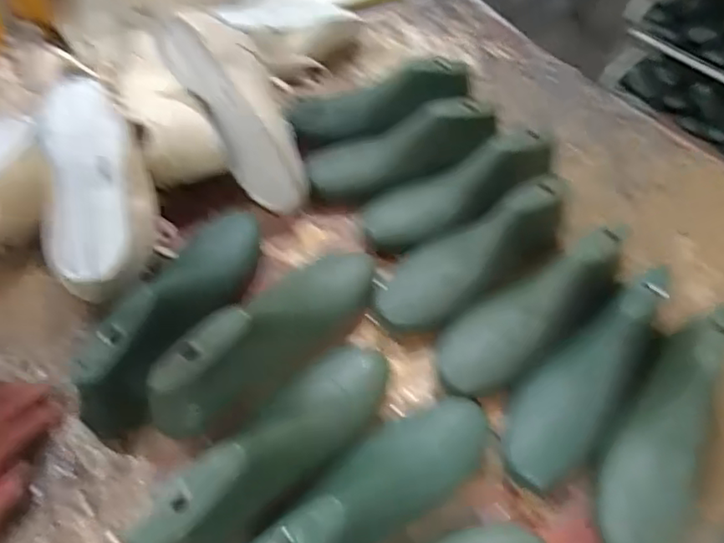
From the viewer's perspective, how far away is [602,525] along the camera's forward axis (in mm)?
518

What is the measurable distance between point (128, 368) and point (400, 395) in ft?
0.797

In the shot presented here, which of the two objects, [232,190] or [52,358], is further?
[232,190]

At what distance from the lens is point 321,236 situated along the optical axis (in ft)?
2.293

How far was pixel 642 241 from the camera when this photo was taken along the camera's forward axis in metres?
0.691

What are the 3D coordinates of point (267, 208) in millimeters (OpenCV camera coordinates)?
(-107, -74, 713)

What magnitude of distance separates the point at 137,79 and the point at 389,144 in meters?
0.306

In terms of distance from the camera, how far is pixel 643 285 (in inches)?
21.48

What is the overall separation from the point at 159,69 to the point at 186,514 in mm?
505

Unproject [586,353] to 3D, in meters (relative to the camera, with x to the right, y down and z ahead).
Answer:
(0.211, 0.076, 0.560)

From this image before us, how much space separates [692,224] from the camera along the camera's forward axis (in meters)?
0.695

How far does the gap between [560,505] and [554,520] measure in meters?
0.014

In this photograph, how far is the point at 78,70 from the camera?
0.723 metres

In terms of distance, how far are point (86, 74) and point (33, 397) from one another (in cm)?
36.9

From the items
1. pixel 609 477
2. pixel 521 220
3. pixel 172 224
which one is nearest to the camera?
pixel 609 477

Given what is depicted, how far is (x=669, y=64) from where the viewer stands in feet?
4.534

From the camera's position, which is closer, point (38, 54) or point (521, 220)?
point (521, 220)

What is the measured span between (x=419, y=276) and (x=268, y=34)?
0.367 m

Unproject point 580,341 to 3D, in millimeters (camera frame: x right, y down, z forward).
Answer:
(207, 66, 563)

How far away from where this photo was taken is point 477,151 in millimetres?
670

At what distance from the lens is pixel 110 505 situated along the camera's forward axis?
1.747 ft

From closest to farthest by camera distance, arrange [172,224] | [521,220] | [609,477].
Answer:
[609,477]
[521,220]
[172,224]

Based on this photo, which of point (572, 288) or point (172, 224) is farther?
point (172, 224)
